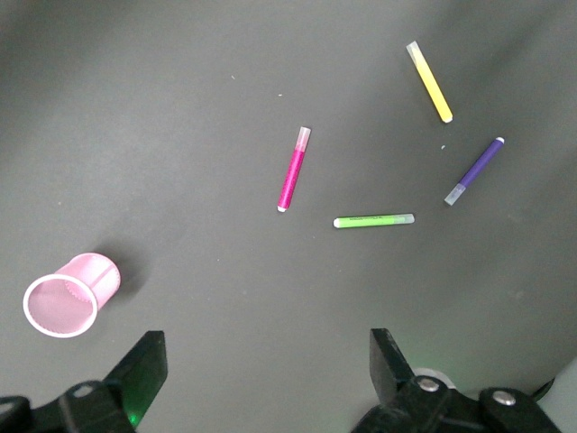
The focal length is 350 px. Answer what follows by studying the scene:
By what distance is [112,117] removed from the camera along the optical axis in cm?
50.0

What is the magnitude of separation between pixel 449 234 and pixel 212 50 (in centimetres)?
48.2

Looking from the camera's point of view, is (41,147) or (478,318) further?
(478,318)

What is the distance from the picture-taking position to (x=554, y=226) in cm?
62.1

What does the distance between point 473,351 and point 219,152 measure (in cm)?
59.5

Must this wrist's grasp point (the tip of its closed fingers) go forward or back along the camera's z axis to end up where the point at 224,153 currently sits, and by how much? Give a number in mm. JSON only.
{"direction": "forward", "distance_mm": 365}

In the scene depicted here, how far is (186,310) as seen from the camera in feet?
1.910

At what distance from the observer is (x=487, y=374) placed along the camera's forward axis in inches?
26.84

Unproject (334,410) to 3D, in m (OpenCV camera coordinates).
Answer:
(0.082, 0.364, 0.664)

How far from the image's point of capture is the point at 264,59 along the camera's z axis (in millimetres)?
505

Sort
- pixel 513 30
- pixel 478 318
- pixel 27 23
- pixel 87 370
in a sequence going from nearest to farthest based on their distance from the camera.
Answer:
pixel 27 23 → pixel 513 30 → pixel 87 370 → pixel 478 318

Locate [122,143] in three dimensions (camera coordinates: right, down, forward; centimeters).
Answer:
(-24.8, -11.2, 51.0)

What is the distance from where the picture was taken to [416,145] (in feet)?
1.838

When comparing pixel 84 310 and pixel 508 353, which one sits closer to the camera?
pixel 84 310

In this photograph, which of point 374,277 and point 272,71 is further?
point 374,277

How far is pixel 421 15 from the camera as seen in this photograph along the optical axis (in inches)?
20.26

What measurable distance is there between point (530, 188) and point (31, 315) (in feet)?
2.597

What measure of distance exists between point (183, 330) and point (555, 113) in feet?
2.359

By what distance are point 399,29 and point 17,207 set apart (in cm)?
62.7

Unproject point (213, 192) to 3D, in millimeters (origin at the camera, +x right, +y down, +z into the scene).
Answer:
(-121, -43, 541)

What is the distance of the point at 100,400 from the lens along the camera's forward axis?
10.0 cm

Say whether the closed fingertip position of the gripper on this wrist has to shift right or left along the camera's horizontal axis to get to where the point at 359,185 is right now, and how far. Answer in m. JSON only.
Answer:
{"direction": "right", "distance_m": 0.120}

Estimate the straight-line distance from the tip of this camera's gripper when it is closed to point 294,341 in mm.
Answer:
479

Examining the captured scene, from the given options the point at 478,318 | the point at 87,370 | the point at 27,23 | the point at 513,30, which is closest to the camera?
the point at 27,23

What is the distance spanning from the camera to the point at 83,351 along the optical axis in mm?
579

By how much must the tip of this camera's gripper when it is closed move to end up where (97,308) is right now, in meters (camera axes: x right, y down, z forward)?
(-0.250, 0.056, 0.303)

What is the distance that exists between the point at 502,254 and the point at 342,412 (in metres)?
0.419
